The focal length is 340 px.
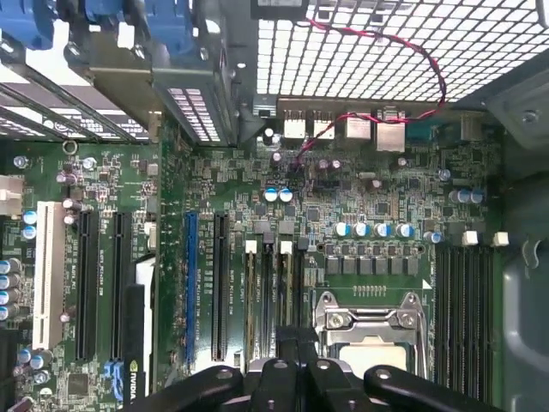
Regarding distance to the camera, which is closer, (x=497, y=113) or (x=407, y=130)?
(x=497, y=113)

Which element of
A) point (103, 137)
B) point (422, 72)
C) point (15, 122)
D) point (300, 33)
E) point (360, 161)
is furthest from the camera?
point (360, 161)

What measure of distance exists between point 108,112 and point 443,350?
24.0cm

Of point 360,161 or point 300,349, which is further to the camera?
point 360,161

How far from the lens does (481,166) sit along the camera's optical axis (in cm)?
22.7

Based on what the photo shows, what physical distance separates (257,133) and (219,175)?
3.6 centimetres

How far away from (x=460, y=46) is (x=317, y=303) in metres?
0.16

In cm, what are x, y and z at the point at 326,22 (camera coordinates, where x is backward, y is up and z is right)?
(-11.0, 6.1, 1.7)

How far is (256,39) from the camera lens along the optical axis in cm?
12.3

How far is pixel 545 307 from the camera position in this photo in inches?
7.77

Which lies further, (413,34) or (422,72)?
(422,72)

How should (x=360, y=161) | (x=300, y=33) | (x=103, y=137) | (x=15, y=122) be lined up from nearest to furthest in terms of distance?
(x=300, y=33) → (x=15, y=122) → (x=103, y=137) → (x=360, y=161)

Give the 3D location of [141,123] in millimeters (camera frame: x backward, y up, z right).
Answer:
(-162, 42, -63)

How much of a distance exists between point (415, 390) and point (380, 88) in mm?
135

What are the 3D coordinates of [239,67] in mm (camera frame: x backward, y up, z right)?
(-147, 63, -14)

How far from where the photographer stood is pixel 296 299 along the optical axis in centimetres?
21.5

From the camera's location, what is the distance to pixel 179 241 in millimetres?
179

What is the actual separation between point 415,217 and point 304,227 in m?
0.07

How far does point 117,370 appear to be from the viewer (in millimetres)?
195

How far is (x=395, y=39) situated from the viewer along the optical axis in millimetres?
111

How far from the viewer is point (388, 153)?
0.20 meters

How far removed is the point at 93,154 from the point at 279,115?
0.391 ft

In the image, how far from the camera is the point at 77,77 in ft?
0.39
